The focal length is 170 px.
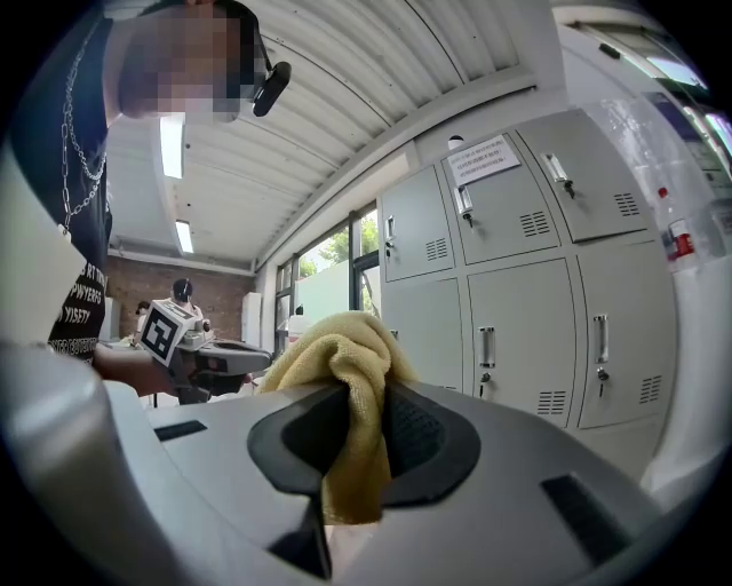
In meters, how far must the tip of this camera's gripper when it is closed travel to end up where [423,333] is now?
0.461

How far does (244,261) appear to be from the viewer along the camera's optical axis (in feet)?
13.415

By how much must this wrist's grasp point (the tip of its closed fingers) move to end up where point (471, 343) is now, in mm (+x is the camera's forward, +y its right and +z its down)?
(314, 291, 92)

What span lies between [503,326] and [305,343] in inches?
18.64

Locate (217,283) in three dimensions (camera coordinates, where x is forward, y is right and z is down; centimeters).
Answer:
(364.6, -386.6, -19.9)

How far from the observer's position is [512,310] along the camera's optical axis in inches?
14.10

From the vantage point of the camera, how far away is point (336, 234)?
7.801ft

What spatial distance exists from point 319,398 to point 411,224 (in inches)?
25.15

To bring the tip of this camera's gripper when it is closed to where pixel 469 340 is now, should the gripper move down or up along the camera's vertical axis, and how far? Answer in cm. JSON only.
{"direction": "down", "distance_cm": 8.3}

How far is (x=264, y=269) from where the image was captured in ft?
12.448

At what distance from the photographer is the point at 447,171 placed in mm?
516

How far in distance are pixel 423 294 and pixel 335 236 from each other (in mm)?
2114

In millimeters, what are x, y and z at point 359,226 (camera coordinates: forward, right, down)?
(2034, -97, -793)

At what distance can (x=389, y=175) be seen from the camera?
4.921ft

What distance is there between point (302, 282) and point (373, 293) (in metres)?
1.648

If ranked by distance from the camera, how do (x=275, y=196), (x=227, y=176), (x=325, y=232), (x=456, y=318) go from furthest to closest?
(x=325, y=232) → (x=275, y=196) → (x=227, y=176) → (x=456, y=318)

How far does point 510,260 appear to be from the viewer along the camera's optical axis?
0.372m

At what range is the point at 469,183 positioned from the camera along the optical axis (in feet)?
1.512

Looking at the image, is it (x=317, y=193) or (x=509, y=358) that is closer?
(x=509, y=358)

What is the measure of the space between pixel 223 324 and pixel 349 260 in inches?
160.41

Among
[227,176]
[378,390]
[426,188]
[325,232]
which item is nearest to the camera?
[378,390]

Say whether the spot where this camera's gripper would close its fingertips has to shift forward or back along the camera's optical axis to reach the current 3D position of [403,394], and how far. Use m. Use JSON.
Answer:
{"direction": "back", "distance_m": 0.025}

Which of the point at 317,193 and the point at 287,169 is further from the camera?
the point at 317,193

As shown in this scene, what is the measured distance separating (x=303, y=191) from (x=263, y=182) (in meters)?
0.528

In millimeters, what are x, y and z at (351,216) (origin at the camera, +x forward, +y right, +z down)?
(2028, -197, -913)

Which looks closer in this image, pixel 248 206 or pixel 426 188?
pixel 426 188

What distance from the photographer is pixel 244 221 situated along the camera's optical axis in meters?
2.465
